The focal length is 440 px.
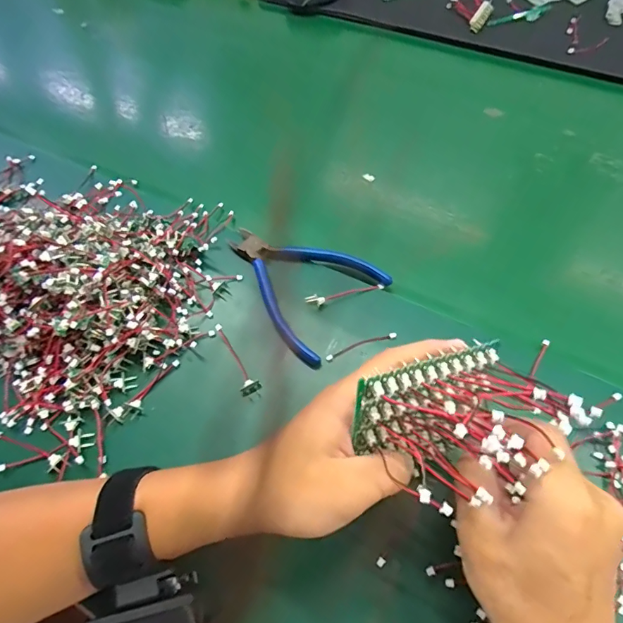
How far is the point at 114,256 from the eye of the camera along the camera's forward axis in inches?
13.72

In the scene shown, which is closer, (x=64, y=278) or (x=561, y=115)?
(x=64, y=278)

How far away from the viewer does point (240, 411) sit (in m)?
0.336

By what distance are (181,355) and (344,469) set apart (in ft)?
0.610

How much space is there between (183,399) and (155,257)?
12.2 cm

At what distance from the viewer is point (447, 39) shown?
590 millimetres

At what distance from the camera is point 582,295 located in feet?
1.515

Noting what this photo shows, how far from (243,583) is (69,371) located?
0.643ft

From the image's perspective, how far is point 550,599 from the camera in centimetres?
19.3

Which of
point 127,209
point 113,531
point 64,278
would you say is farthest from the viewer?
point 127,209

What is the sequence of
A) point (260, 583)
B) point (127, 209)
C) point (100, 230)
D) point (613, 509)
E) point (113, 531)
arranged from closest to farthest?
point (613, 509), point (113, 531), point (260, 583), point (100, 230), point (127, 209)

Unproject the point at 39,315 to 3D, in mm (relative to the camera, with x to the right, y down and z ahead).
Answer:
(-200, 3, 326)

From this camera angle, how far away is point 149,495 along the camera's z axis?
0.777 feet

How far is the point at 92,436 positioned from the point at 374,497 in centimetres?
22.0

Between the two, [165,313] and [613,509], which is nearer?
[613,509]

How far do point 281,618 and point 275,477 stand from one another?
4.21 inches

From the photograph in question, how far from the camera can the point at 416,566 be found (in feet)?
0.902

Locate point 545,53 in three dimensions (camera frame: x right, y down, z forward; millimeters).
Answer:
(290, -319, 550)

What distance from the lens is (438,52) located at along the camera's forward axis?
0.577m

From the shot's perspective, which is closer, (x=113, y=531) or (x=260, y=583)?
(x=113, y=531)

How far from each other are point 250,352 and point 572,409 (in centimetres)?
23.1

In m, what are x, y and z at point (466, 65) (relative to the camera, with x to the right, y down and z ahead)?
(0.195, -0.308, 0.555)

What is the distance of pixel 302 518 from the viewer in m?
0.219
